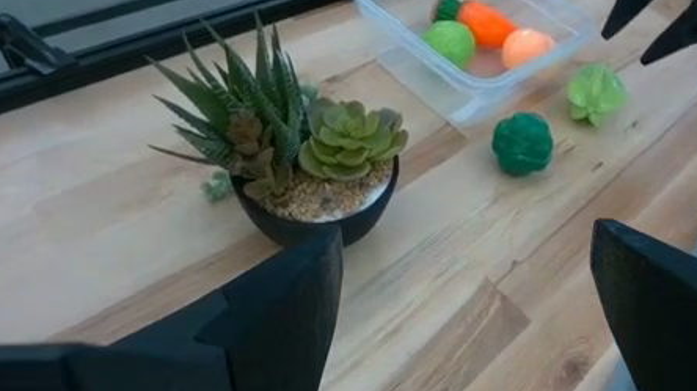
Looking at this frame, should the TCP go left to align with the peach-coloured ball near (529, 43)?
no
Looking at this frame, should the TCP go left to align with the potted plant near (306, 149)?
yes
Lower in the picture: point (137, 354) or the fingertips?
point (137, 354)
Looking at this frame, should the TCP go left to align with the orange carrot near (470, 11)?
no
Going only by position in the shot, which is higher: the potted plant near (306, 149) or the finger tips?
the potted plant near (306, 149)
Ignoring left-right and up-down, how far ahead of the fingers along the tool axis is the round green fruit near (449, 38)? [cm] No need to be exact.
around 38 centimetres
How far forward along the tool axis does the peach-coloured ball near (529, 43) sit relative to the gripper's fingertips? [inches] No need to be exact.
around 14 inches
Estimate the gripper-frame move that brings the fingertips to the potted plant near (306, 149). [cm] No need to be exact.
left 7 centimetres, down 4 centimetres, forward 18 centimetres
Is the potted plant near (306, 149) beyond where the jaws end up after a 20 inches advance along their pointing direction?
no
